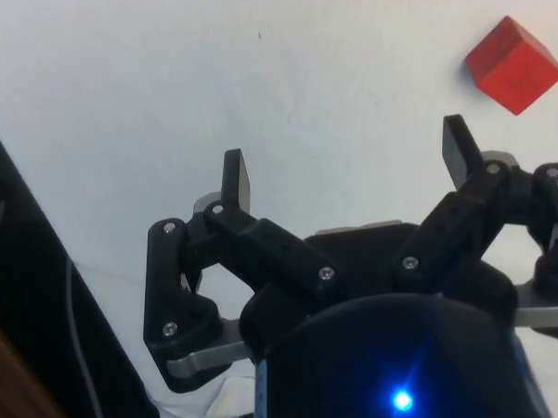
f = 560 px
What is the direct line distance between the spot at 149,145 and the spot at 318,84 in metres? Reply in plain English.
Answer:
The segment joining the spot at 149,145 and the spot at 318,84 has a length of 0.183 meters.
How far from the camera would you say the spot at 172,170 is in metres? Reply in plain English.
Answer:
Measured from the camera, the spot at 172,170 is 0.591 meters away.
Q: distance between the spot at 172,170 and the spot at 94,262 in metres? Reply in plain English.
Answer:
Between the spot at 172,170 and the spot at 94,262, the distance is 0.187 meters.
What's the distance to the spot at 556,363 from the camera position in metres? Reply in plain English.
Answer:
The image puts the spot at 556,363 at a depth of 0.783 meters.
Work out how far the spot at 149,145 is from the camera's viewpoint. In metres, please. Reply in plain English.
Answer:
From the lens, the spot at 149,145 is about 0.572 meters away.
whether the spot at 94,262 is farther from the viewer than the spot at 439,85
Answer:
Yes
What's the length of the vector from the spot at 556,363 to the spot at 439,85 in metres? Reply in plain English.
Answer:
A string stretched from the spot at 556,363 to the spot at 439,85 would measure 0.484 meters.
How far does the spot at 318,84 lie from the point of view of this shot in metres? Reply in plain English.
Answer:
The camera is separated from the spot at 318,84 by 0.518 meters.
